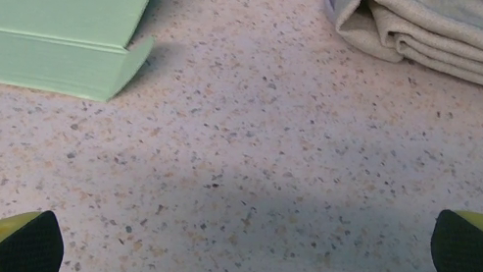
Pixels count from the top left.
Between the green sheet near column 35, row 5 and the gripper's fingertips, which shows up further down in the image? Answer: The gripper's fingertips
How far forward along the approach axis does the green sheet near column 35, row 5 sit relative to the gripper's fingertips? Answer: 19.4 centimetres
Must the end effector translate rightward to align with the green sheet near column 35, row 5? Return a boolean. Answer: False
